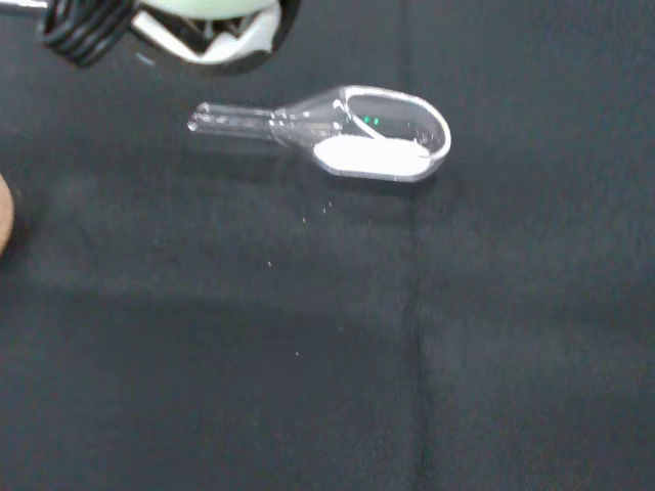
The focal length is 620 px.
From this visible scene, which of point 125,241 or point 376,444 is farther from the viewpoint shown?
point 125,241

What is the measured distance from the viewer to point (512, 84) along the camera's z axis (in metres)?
0.289

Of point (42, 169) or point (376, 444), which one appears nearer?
point (376, 444)

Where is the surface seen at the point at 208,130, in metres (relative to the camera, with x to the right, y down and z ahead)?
(-0.052, -0.049, 0.265)

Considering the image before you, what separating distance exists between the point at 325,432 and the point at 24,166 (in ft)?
0.524

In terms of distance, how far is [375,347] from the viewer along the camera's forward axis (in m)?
0.213

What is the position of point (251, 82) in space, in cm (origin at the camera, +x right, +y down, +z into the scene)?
(-3.6, -7.4, 28.2)

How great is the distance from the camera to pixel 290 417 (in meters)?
0.198

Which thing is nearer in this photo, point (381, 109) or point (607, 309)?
point (607, 309)

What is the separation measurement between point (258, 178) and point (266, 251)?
0.035 m

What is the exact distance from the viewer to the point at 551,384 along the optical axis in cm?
20.8

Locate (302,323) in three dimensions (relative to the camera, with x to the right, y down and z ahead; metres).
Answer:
(-0.010, 0.027, 0.217)

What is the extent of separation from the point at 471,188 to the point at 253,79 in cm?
11.0

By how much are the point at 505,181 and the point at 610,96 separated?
0.076 meters

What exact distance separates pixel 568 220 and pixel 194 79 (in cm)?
17.0

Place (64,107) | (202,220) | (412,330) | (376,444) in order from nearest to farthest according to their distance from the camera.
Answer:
(376,444) → (412,330) → (202,220) → (64,107)

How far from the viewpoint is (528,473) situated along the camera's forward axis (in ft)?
0.630

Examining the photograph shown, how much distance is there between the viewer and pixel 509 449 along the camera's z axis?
0.195 metres

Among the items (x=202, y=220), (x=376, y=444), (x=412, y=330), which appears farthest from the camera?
(x=202, y=220)

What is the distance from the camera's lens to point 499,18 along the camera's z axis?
314 millimetres

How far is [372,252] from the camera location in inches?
9.23

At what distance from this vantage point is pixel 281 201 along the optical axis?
0.246 metres
